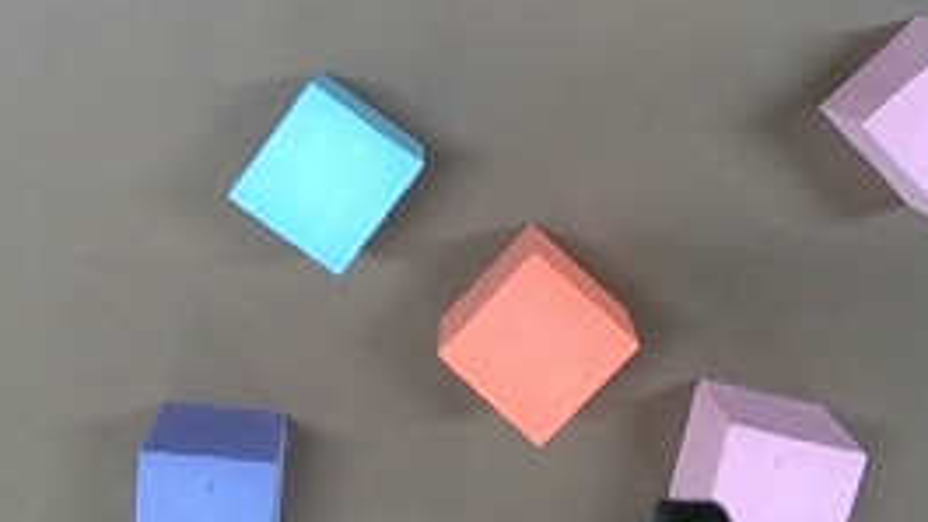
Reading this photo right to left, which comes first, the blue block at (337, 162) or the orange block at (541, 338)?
the orange block
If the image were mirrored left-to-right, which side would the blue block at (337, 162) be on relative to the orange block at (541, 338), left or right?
right
